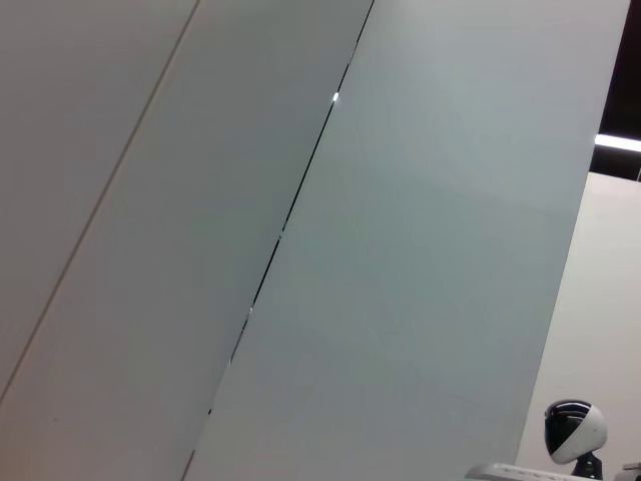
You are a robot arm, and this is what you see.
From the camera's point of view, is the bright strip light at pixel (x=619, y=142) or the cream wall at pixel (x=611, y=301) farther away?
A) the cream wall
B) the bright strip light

B

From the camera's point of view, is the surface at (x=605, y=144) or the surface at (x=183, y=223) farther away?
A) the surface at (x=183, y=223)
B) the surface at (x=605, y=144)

B

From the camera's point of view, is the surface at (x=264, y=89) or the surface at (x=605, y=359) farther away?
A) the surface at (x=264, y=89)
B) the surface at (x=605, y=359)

B

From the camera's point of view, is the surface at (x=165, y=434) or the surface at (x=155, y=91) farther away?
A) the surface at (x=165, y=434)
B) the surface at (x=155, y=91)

A

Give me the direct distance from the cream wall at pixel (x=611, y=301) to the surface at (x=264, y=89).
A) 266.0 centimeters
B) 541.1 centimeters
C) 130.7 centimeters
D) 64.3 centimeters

A

